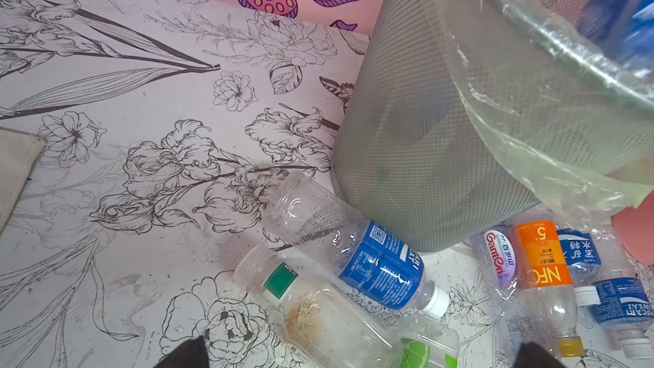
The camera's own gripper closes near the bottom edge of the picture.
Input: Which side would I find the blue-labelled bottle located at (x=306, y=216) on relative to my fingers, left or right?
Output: The blue-labelled bottle located at (x=306, y=216)? left.
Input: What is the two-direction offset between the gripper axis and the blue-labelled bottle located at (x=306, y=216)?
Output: It's 2.4 inches to the left and 4.0 inches down.
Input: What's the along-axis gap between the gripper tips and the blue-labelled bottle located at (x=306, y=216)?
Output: 9.1 inches in the pointing direction.
